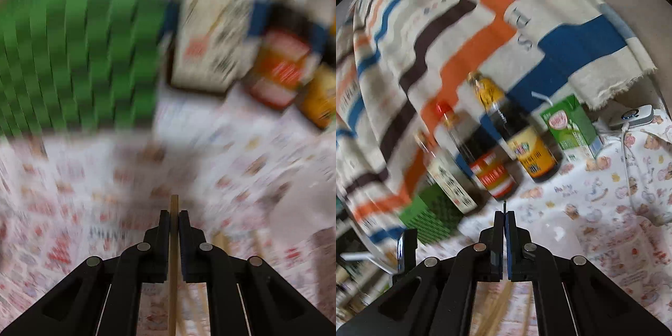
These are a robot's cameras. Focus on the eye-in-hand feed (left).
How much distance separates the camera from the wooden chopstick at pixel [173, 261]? 94 mm
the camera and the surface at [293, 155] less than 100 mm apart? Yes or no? No
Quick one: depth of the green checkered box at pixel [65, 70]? 82 mm
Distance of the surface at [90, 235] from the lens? 193 mm
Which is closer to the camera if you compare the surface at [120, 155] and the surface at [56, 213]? The surface at [120, 155]
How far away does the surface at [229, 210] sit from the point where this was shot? 242 mm
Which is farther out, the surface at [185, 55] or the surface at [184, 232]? The surface at [185, 55]
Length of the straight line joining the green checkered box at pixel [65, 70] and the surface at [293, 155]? 294 mm
